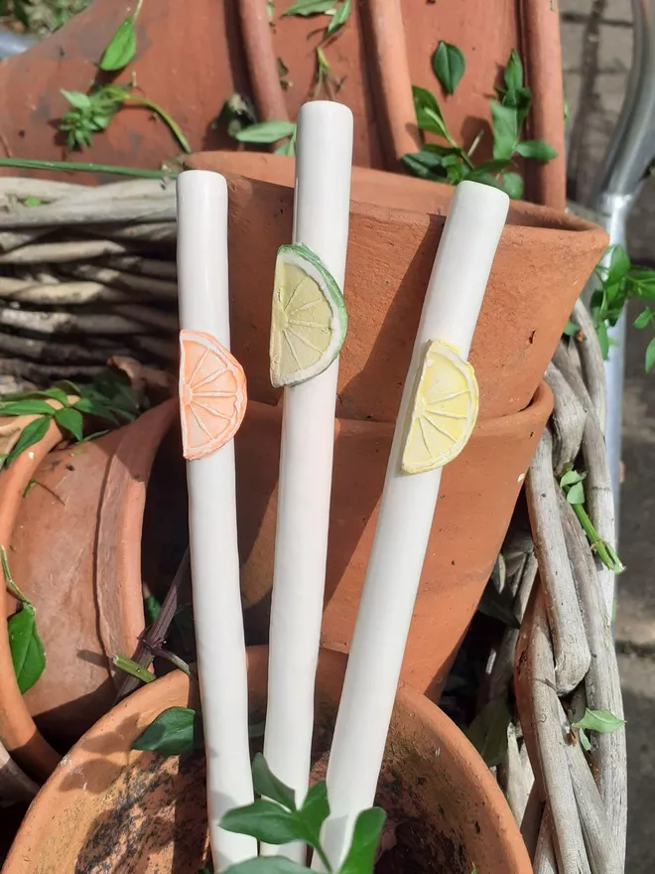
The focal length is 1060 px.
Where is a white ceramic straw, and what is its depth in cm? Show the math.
Location: (304, 464)
Endpoints: (280, 851), (327, 106)
Span in pixels = sqrt((327 - 280)**2 + (851 - 106)**2) = 746 px
Physical span ~ 18.8 cm
Depth = focal length * physical span / span in pixels = 1060 * 18.8 / 746 = 26.7 cm
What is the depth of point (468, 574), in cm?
31.4
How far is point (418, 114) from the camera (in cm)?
36.4
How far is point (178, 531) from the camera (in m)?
0.378
